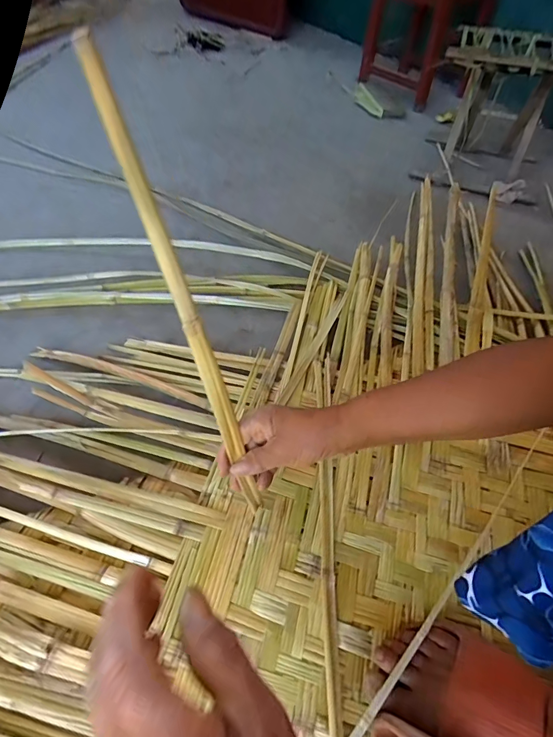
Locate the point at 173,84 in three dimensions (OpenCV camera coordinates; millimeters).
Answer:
(-378, -1039, 1478)

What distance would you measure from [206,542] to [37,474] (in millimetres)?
215

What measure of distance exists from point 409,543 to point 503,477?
161mm

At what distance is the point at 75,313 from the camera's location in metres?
0.70

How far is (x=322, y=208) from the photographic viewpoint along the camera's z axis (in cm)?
93.2

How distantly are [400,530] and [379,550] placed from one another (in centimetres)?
3.6

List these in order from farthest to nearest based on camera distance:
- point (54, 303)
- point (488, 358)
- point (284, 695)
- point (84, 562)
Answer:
1. point (54, 303)
2. point (84, 562)
3. point (284, 695)
4. point (488, 358)

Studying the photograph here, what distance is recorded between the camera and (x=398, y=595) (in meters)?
0.43

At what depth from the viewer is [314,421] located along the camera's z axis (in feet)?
1.21

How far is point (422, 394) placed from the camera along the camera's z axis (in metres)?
0.35

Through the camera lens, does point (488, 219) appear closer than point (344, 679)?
No

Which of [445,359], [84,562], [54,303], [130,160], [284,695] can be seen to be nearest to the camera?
[130,160]

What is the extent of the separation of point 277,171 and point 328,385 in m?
0.82

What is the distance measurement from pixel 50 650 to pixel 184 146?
4.019 feet

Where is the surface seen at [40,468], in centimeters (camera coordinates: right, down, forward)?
(-27.7, 11.7, 47.3)

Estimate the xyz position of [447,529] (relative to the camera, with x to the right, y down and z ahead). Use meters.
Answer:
(0.202, 0.190, 0.476)

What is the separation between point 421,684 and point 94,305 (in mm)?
697

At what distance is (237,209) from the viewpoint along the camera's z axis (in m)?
1.03

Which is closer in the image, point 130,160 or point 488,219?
point 130,160

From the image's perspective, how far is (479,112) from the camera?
1.00 m

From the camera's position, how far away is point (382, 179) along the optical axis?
45.94 inches

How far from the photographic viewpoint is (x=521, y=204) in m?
1.00
